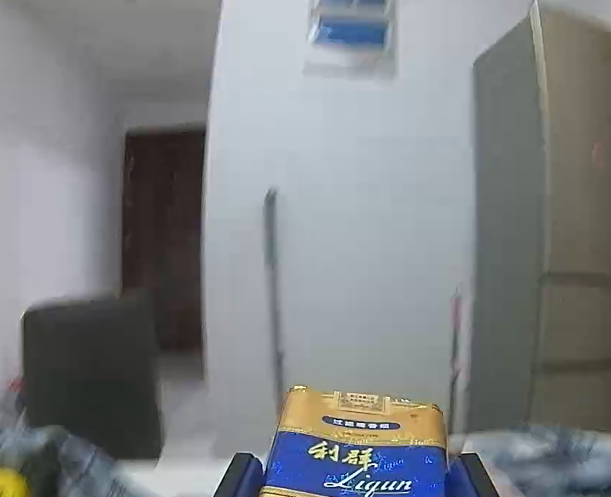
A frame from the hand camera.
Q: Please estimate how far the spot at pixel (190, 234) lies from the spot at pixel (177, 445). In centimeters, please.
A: 215.1 cm
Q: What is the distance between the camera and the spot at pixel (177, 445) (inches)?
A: 88.8 in
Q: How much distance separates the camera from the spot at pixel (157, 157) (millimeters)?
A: 4042 mm
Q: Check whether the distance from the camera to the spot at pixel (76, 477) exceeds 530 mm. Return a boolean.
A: false
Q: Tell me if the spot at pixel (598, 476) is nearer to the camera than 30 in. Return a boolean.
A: true
